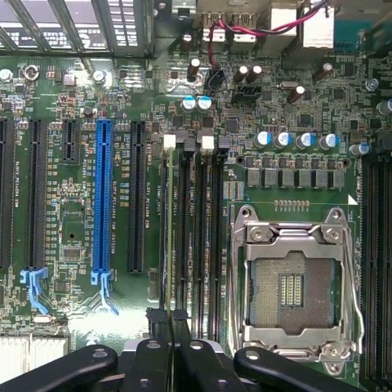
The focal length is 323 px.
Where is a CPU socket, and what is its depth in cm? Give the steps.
Position in the image: (293, 285)
Opposite edges: (228, 287), (356, 292)
Size in pixels = √((356 - 228)² + (292 - 287)²) = 128 px
True size ≈ 7.8 cm
Distance = focal length · true size / size in pixels = 323 · 7.8 / 128 = 19.7 cm
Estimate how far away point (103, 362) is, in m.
0.086
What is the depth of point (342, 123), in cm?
20.1
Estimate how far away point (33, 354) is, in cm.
18.8
